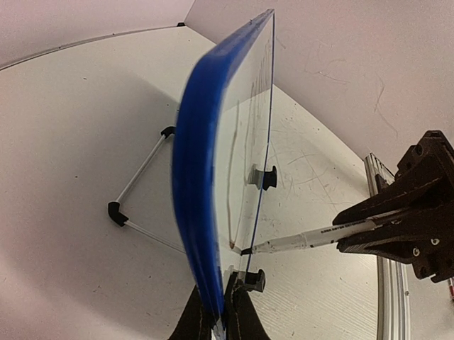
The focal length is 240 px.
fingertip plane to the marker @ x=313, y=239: 29 millimeters.
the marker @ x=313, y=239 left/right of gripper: Right.
